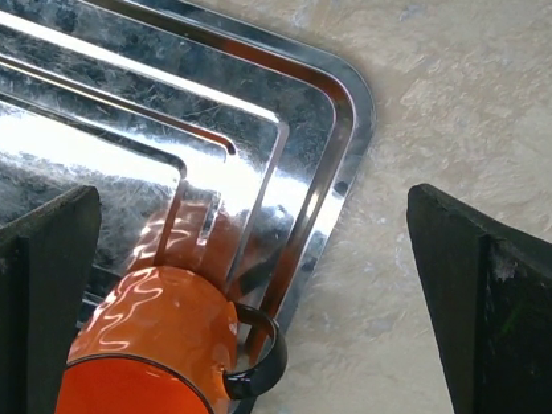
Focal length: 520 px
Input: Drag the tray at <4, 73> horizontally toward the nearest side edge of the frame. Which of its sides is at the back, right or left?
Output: Right.
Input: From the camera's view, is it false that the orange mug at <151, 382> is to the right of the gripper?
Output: Yes.
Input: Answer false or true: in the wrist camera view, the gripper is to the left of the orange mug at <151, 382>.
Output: False.
